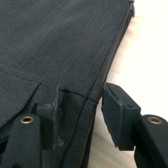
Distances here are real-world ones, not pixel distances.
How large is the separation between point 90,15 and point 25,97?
0.093 m

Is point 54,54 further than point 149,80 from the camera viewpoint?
No

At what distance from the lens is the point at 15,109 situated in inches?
3.60

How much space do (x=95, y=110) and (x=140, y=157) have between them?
36mm

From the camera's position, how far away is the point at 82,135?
0.279ft

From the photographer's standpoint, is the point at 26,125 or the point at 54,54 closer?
the point at 26,125

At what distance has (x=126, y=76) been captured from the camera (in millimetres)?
148

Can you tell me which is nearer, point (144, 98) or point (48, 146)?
point (48, 146)

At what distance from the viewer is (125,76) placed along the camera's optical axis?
5.83 inches

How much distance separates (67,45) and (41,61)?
0.023 m

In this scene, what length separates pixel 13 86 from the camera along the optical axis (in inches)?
3.88

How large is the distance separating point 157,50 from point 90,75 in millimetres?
95

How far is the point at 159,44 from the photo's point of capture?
0.538 feet

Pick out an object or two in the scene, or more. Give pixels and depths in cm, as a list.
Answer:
- skirt [23,42]: 12.4 cm

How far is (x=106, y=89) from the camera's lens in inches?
3.37

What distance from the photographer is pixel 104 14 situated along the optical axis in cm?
14.0

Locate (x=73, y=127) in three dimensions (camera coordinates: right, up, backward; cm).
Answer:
(-0.6, -2.5, -8.7)

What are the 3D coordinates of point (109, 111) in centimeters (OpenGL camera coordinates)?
(1.3, -1.4, -8.0)
